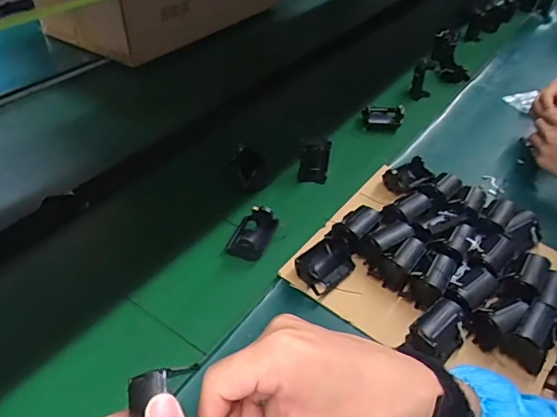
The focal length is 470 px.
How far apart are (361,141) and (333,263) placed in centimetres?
29.3

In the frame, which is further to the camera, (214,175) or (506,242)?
(214,175)

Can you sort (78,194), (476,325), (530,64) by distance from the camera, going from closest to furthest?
(476,325) → (78,194) → (530,64)

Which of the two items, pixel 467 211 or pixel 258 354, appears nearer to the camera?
pixel 258 354

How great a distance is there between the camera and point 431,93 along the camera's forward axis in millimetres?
923

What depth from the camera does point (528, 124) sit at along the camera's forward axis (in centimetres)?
87.7

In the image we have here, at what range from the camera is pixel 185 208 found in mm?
716

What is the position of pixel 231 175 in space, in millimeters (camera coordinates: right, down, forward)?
(-74, -52, 734)

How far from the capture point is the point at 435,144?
2.635 ft

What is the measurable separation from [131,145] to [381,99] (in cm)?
46.3

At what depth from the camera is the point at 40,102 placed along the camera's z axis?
0.899m

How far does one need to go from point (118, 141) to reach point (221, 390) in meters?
0.578

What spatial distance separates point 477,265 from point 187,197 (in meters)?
0.417

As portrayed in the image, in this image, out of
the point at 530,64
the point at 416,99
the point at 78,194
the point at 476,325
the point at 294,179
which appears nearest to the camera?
the point at 476,325

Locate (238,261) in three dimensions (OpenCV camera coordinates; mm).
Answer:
(-53, 71, 629)

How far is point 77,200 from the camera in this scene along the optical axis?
0.683 metres

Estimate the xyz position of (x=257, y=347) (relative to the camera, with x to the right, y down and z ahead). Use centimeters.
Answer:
(-1.2, 7.8, 26.1)

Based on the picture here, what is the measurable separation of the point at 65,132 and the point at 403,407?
2.440ft

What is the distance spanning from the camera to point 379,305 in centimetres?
57.4

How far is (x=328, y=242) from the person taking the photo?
2.031ft

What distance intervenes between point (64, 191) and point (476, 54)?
87.7cm

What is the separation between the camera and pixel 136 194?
701mm
